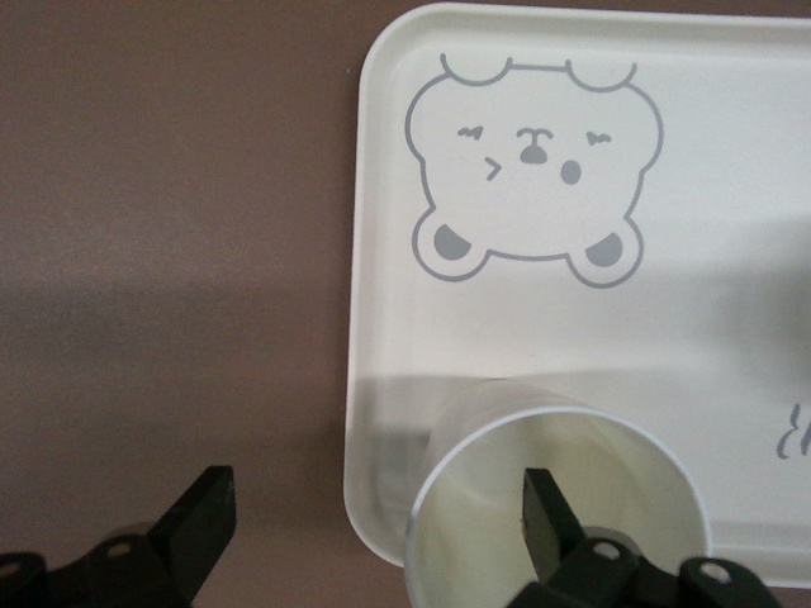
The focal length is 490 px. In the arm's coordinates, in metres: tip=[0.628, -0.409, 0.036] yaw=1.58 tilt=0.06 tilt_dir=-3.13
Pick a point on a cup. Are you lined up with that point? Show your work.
Cup: at (624, 484)
Going straight down, the gripper lands at: (385, 456)
Error right in the picture ≈ 0.089 m
Error up in the picture ≈ -0.005 m
Picture right, in the arm's axes = (cos(yaw), sin(yaw)) = (cos(1.58), sin(1.58)) = (-0.009, 1.000)
Picture up, in the arm's axes = (-sin(yaw), cos(yaw)) = (-1.000, -0.009)
Move = error right × picture right + error up × picture up = 0.089 × (-0.009, 1.000) + (-0.005) × (-1.000, -0.009) = (0.004, 0.089) m
Goal = tip + move = (0.628, -0.409) + (0.004, 0.089) = (0.632, -0.320) m
Distance to move = √(0.004² + 0.089²) = 0.089 m
Lined up (within 0.02 m)? 0.089 ≥ 0.02, so no
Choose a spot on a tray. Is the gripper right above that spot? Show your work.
Tray: at (584, 190)
Going straight down, the gripper lands at: (385, 456)
Error right in the picture ≈ 0.083 m
Error up in the picture ≈ 0.108 m
Picture right, in the arm's axes = (cos(yaw), sin(yaw)) = (cos(1.58), sin(1.58)) = (-0.009, 1.000)
Picture up, in the arm's axes = (-sin(yaw), cos(yaw)) = (-1.000, -0.009)
Move = error right × picture right + error up × picture up = 0.083 × (-0.009, 1.000) + 0.108 × (-1.000, -0.009) = (-0.109, 0.082) m
Goal = tip + move = (0.628, -0.409) + (-0.109, 0.082) = (0.519, -0.327) m
Distance to move = √((-0.109)² + 0.082²) = 0.136 m
Lined up (within 0.02 m)? 0.136 ≥ 0.02, so no
